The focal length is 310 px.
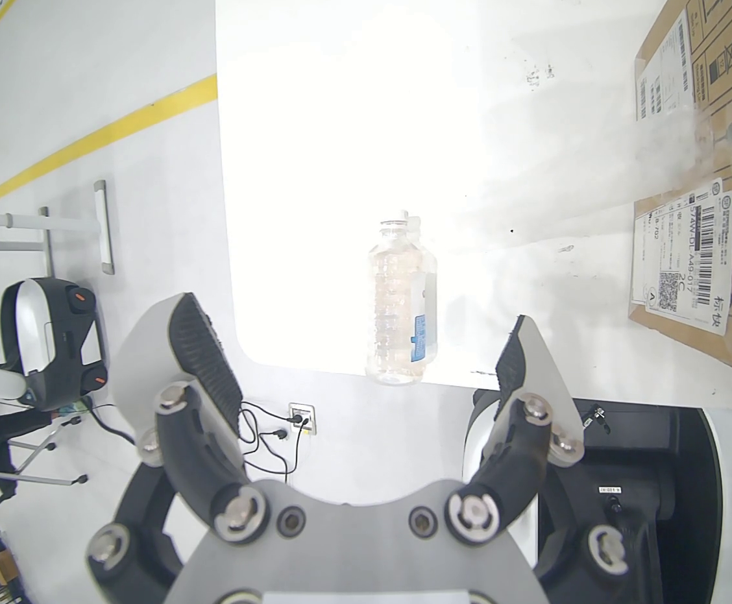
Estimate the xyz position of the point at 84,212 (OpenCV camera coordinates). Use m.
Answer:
(-1.442, -0.459, 1.493)

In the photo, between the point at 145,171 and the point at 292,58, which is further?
the point at 145,171

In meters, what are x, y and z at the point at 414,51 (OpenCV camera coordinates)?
(0.055, -0.280, 0.337)

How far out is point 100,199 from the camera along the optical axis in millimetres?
1413

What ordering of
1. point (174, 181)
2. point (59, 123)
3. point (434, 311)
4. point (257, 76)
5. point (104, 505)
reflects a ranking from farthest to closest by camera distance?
point (104, 505) → point (59, 123) → point (174, 181) → point (257, 76) → point (434, 311)

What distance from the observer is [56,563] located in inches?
87.77

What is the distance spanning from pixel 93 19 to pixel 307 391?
2.14 m

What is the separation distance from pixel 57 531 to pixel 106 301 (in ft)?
7.30

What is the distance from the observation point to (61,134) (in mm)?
1521

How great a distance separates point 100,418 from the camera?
171.9 centimetres

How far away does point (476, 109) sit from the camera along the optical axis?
12.44 inches

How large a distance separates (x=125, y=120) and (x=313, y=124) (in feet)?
4.99

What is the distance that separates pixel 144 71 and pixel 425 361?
176.5 cm

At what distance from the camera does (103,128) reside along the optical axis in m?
1.39

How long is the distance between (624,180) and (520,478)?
31.1 centimetres

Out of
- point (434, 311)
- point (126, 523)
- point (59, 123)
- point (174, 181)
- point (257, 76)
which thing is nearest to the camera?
point (126, 523)

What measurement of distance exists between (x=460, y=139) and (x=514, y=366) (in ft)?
0.95

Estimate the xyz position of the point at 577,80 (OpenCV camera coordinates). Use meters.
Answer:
(0.201, -0.211, 0.282)

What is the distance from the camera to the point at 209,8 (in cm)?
112.4

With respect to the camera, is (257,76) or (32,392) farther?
(32,392)

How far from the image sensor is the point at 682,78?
17.4cm

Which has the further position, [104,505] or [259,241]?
[104,505]

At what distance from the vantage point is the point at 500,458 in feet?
0.26
